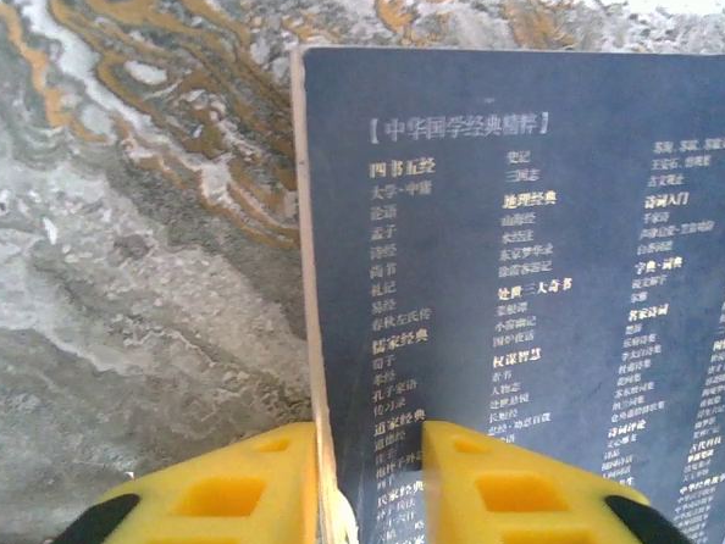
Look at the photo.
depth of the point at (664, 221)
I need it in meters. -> 0.095 meters
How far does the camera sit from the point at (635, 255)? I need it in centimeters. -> 9.5 centimeters
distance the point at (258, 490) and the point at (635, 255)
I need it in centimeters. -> 8.2 centimeters
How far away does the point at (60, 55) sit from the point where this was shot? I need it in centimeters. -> 6.3 centimeters
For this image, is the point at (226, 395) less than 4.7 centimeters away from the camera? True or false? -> False
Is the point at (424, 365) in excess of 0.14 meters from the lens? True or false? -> False
